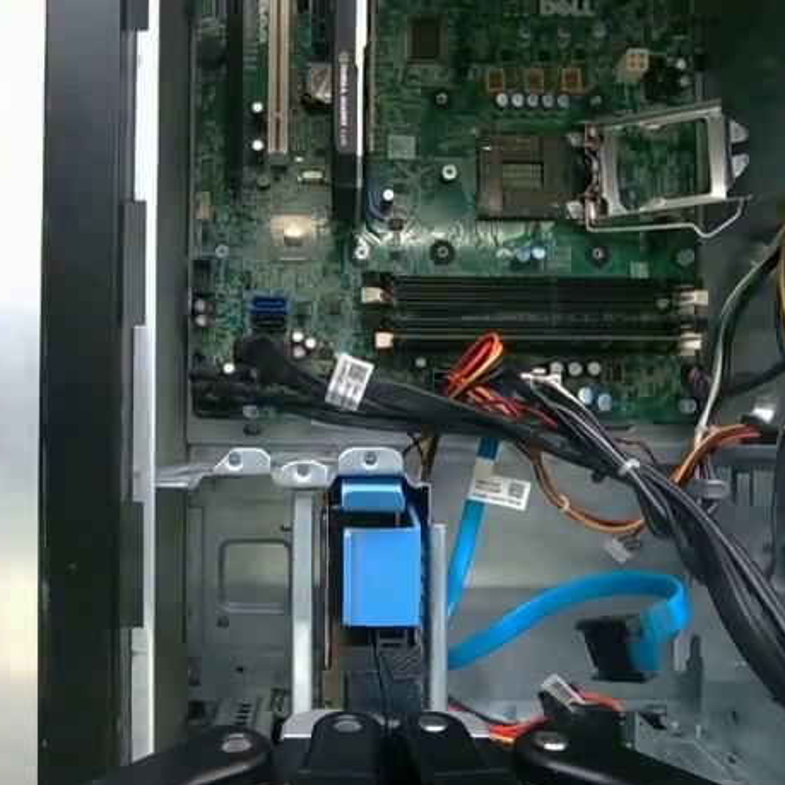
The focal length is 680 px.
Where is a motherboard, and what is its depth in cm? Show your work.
Location: (394, 163)
Edge pixels: (194, 212), (676, 212)
Span in pixels = 676 - 194 = 482 px
True span ≈ 22.6 cm
Depth = focal length * true span / span in pixels = 680 * 22.6 / 482 = 31.9 cm
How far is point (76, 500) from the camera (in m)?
0.17
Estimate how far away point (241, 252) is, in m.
0.32
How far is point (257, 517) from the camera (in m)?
0.34
